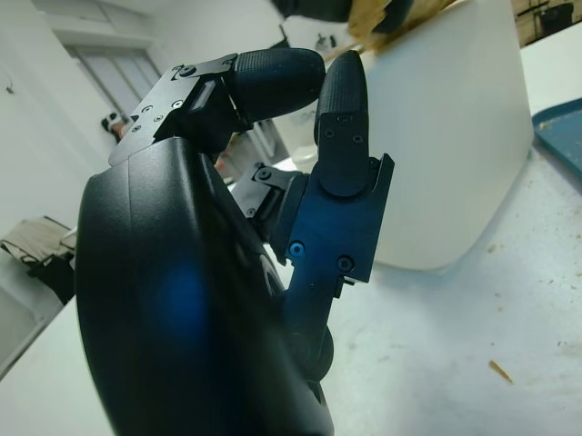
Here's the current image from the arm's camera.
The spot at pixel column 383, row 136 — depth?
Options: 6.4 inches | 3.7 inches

6.4 inches

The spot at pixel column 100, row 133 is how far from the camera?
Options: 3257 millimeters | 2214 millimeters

2214 millimeters

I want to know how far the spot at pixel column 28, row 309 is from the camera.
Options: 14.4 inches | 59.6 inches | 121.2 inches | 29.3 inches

59.6 inches

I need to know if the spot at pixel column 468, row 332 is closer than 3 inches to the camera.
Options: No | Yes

No

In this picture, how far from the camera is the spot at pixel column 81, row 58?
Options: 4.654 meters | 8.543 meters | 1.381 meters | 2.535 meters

2.535 meters

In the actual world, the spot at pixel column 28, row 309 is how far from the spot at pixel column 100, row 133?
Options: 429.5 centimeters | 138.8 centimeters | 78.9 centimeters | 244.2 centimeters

138.8 centimeters

